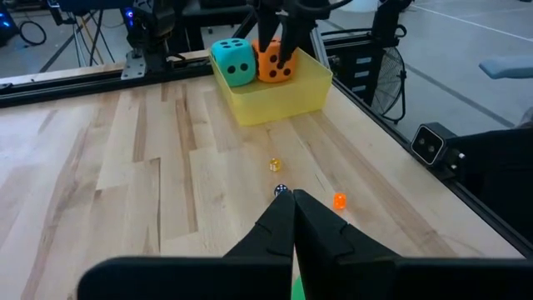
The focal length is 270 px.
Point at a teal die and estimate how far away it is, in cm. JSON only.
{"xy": [231, 50], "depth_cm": 54.4}
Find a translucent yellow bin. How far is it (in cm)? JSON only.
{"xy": [263, 102], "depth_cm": 45.2}
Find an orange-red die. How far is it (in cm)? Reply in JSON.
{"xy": [271, 74], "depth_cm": 58.3}
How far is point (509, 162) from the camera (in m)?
0.413
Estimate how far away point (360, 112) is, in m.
0.497
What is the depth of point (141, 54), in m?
0.691
